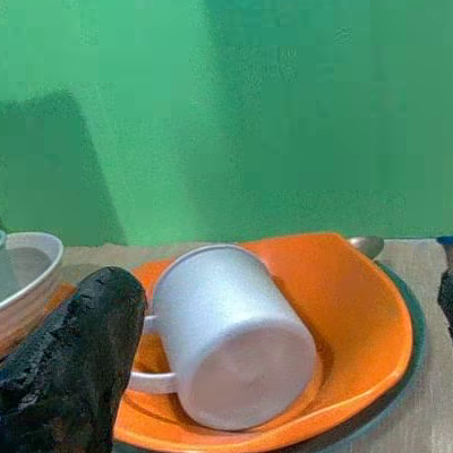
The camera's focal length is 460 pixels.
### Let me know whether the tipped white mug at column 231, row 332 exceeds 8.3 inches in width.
Nope.

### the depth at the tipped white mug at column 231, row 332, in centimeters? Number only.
22.8

